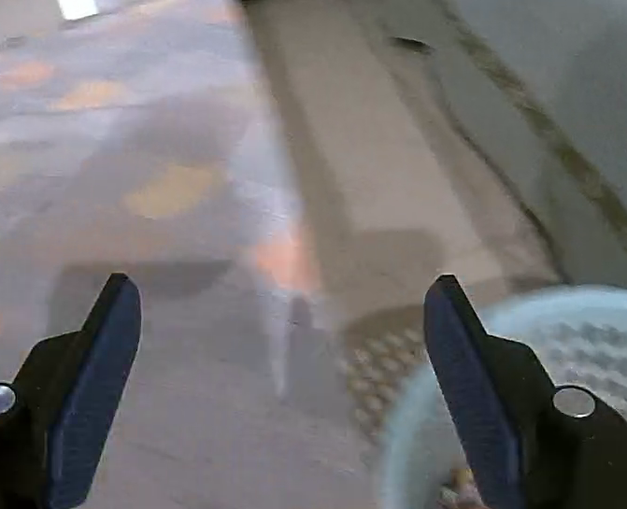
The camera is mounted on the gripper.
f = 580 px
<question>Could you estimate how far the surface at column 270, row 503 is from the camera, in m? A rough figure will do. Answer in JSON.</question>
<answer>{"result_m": 0.19}</answer>
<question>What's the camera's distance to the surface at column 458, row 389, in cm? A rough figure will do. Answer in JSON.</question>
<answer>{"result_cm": 10}</answer>
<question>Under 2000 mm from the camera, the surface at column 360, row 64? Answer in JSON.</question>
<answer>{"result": true}</answer>
